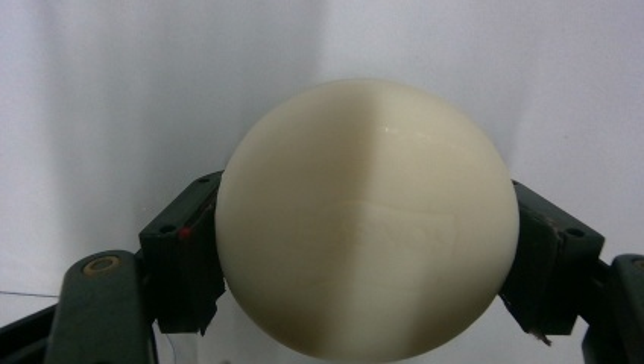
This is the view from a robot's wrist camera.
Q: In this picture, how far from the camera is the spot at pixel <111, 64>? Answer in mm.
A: 94 mm
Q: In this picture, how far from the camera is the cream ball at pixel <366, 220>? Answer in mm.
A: 64 mm
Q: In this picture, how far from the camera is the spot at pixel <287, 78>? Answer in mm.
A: 96 mm
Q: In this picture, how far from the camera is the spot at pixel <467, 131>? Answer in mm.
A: 68 mm
